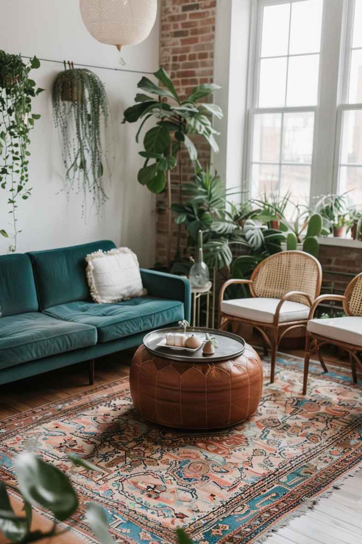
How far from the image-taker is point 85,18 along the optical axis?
10.9 feet

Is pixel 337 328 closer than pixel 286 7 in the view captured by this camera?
Yes

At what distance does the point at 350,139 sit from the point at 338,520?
3.43m

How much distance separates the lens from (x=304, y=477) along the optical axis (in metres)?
2.81

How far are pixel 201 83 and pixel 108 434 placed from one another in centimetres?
349

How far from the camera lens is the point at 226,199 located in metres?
5.53

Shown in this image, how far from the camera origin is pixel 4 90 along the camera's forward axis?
164 inches

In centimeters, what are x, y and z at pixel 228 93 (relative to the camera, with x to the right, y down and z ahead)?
(44, -163, 524)

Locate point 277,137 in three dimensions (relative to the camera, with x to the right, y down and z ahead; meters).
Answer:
(0.91, -1.27, 5.40)

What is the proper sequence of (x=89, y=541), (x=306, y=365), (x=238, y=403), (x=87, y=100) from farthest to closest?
1. (x=87, y=100)
2. (x=306, y=365)
3. (x=238, y=403)
4. (x=89, y=541)

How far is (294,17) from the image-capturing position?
16.9 ft

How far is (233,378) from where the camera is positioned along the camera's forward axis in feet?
10.4

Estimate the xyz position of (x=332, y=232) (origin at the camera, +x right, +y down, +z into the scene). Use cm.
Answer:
(133, -34, 505)

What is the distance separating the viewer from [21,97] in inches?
159

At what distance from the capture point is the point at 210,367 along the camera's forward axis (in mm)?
3175

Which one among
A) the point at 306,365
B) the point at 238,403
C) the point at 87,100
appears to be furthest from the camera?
the point at 87,100

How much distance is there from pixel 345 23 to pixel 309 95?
2.12 ft

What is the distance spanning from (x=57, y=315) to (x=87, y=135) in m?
1.62

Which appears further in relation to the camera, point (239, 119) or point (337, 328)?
point (239, 119)

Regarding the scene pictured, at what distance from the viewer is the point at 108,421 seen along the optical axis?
338 cm

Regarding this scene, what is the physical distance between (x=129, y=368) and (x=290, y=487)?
2.00 metres

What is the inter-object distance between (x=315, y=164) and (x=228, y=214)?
2.92 ft

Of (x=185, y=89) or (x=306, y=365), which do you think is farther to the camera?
(x=185, y=89)
